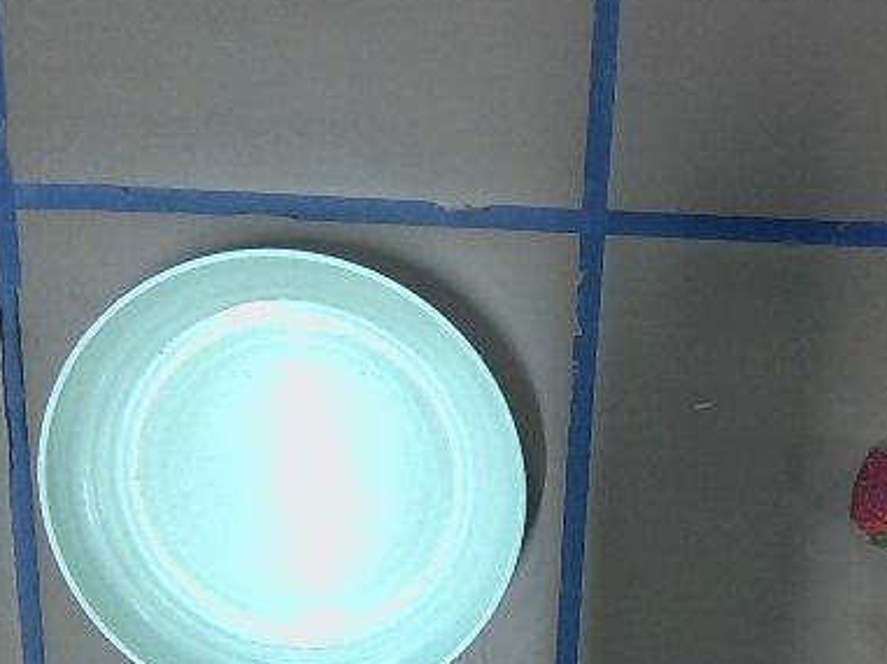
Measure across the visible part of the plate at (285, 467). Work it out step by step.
Physical size ≈ 19.8 cm
Edges: (41, 452), (524, 508)
Size in the image = sqrt((524 - 41)^2 + (508 - 452)^2) = 486 px
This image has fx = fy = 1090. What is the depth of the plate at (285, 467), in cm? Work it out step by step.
Depth = focal length * physical size / size in the image = 1090 * 19.8 / 486 = 44.4 cm
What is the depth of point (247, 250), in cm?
42.2
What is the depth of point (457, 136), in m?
0.429
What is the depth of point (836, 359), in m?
0.450
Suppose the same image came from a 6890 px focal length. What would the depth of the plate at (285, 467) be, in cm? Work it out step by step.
Depth = focal length * physical size / size in the image = 6890 * 19.8 / 486 = 280.7 cm
